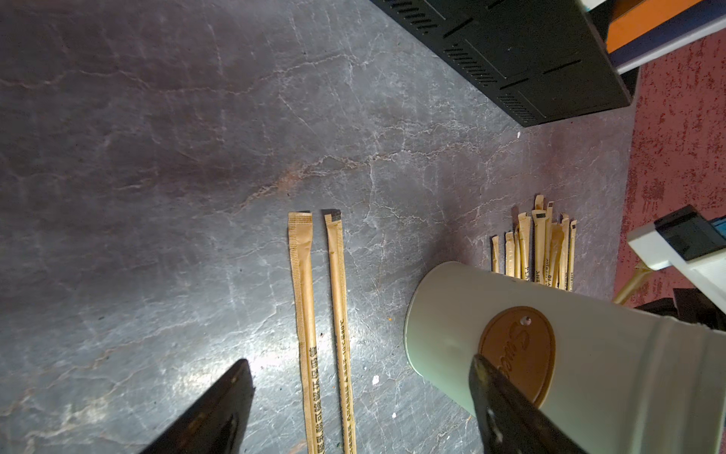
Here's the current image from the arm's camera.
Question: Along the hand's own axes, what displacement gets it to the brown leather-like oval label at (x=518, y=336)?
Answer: Right 9.4 cm, down 3.5 cm, forward 4.4 cm.

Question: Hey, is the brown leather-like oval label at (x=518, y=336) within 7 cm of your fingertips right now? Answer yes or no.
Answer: No.

